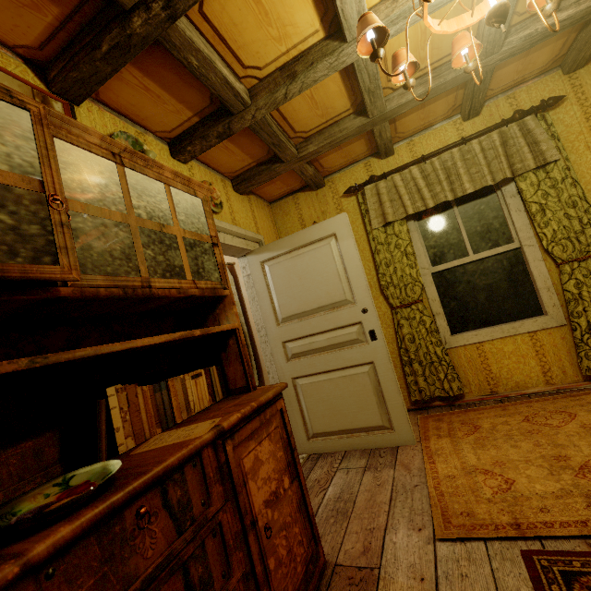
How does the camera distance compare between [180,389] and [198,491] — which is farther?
[180,389]

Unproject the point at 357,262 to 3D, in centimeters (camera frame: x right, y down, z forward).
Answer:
(56, -29, 265)

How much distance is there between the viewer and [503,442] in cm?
218

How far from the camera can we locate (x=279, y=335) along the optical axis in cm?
296

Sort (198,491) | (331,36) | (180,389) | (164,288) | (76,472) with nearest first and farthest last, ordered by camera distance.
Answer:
(76,472) → (198,491) → (164,288) → (180,389) → (331,36)

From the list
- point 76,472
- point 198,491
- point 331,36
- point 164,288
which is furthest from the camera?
point 331,36

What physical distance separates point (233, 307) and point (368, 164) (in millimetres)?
2647

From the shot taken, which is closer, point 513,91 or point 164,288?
point 164,288

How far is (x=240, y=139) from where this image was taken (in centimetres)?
257

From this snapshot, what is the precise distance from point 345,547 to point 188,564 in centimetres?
112

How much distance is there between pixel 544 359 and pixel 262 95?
3.37m

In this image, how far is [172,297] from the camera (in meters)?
1.38

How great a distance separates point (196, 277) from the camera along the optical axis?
1.51 meters

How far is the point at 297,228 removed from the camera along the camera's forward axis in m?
3.80

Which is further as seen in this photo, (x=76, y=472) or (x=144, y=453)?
(x=144, y=453)

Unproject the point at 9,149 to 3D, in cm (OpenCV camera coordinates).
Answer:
(-83, -42, 86)

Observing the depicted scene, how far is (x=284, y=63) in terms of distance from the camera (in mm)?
1948

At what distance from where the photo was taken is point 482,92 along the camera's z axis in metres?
2.66

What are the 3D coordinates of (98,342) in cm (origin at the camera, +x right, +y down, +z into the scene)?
(-90, 21, 135)

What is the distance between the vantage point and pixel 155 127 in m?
2.18

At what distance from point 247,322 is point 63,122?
10.5 feet

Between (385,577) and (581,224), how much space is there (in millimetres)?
3117

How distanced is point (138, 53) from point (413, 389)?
137 inches
